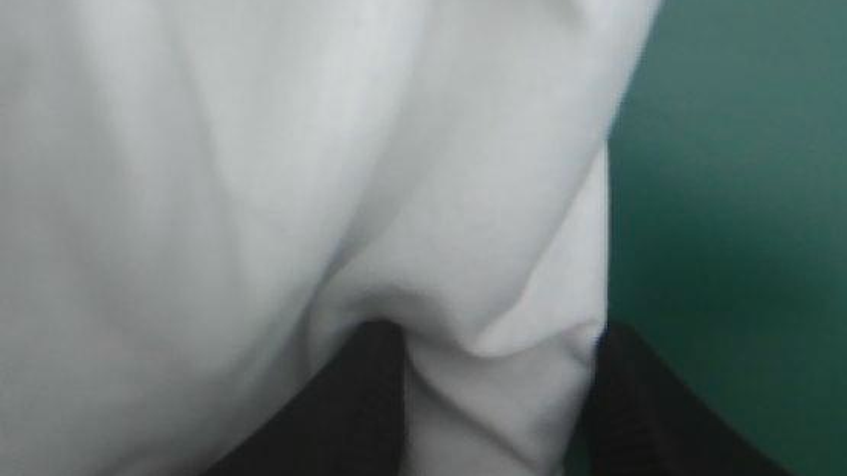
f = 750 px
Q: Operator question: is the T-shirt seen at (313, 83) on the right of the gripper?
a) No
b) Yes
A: a
